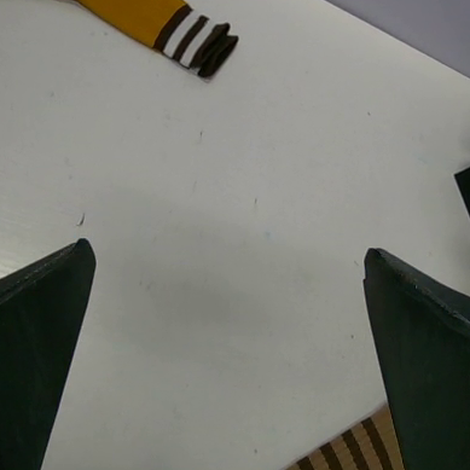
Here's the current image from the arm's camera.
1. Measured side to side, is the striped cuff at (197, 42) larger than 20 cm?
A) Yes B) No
B
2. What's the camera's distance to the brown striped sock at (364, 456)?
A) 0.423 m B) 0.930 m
A
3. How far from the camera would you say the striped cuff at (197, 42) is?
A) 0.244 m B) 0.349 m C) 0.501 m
C
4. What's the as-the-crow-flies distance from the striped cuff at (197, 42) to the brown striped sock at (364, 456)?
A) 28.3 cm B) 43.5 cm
B
